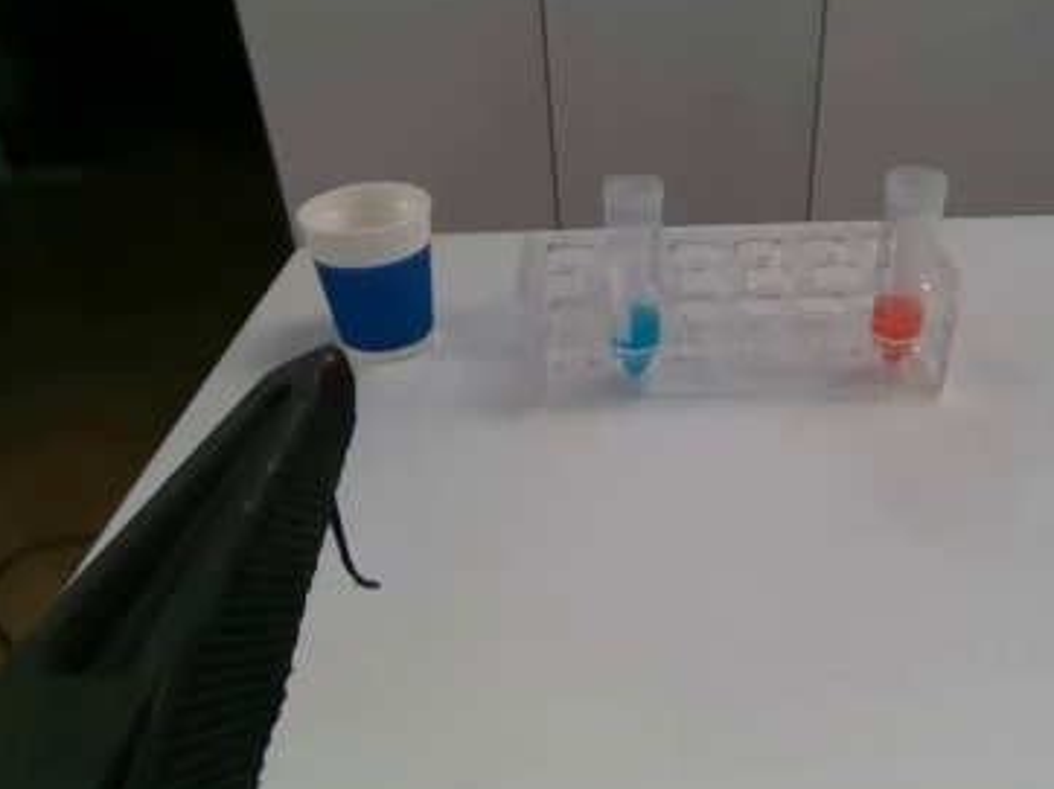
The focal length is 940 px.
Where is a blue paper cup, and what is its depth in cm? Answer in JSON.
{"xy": [365, 225], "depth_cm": 57.6}
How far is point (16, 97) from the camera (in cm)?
329.6
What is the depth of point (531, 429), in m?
0.518
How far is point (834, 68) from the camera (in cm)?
135.4
